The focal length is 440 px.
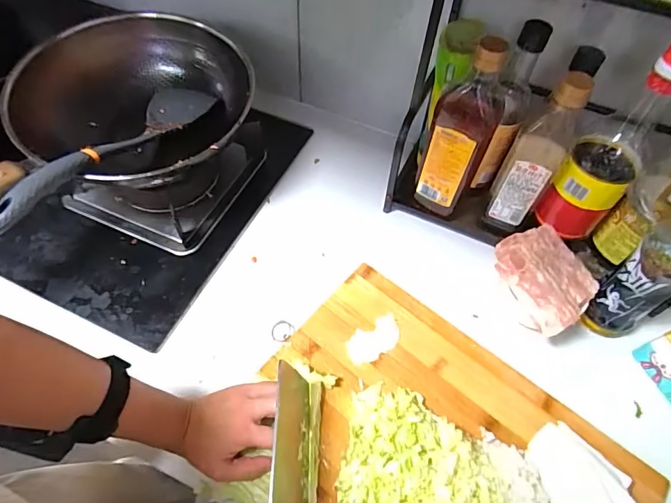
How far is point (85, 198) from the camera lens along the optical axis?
2.121 feet

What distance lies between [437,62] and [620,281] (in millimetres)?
348

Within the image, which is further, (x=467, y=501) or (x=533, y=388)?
(x=533, y=388)

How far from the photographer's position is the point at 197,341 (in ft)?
1.818

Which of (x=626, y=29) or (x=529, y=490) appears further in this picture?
(x=626, y=29)

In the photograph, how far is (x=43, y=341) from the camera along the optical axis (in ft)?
1.104

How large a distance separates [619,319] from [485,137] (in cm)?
27.5

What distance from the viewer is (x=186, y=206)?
639 mm

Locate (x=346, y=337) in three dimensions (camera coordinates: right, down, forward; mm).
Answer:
(14, 106, 543)

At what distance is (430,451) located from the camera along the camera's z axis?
43.5cm

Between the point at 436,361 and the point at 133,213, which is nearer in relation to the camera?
the point at 436,361

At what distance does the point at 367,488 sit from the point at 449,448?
0.298 ft

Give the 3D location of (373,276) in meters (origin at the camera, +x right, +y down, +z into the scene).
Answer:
(0.051, 0.033, 0.592)

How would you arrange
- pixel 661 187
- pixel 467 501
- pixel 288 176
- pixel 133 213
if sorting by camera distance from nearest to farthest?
pixel 467 501
pixel 661 187
pixel 133 213
pixel 288 176

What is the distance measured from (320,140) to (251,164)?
0.129m

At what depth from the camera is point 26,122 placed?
60.3 centimetres

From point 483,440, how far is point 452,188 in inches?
12.27

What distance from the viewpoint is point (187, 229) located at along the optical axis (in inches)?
24.61

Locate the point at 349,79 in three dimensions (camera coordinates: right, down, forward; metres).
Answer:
(0.024, -0.294, 0.752)

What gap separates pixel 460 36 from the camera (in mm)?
562

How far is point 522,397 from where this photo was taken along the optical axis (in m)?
0.510

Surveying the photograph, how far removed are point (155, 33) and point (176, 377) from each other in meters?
0.505

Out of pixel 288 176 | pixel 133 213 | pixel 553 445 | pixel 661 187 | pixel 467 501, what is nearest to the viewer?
pixel 467 501
